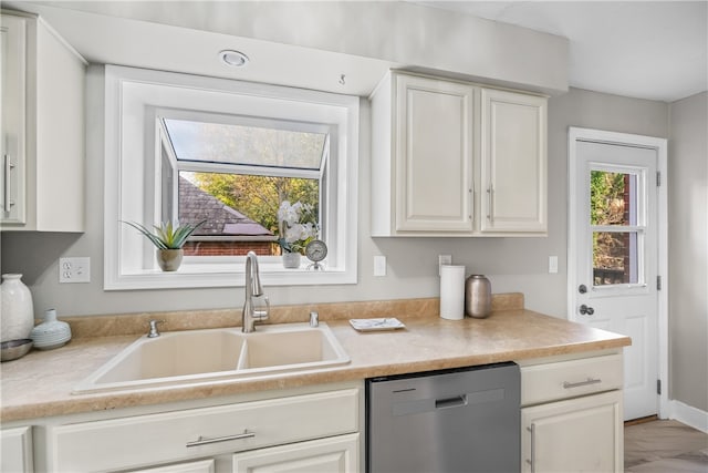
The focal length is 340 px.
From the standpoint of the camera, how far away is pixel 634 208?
249 centimetres

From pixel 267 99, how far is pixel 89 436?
1515mm

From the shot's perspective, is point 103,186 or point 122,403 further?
point 103,186

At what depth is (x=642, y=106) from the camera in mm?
2469

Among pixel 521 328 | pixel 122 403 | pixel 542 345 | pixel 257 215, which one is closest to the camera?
pixel 122 403

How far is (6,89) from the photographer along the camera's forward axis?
3.62ft

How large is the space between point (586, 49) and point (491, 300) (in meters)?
1.47

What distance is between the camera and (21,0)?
3.61 feet

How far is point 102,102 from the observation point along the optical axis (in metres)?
1.50

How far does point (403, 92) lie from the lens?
1.54m

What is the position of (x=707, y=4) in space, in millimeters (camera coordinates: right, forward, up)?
(1583, 1519, 1035)

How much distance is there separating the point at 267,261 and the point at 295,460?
1044 mm

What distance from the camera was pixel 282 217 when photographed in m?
1.89

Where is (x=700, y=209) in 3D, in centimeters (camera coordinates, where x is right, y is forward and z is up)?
(239, 234, 18)

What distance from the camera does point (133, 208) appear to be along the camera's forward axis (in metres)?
1.62

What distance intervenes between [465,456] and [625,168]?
2.36 m

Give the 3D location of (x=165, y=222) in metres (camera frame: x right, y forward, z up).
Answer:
(-0.97, 1.75, 0.07)

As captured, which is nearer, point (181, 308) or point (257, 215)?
point (181, 308)

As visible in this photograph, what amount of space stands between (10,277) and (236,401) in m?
1.01

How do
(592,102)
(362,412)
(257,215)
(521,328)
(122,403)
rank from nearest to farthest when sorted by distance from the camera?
(122,403) < (362,412) < (521,328) < (257,215) < (592,102)

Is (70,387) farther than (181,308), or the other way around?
(181,308)

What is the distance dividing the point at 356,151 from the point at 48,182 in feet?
4.23

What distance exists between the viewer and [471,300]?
1790mm
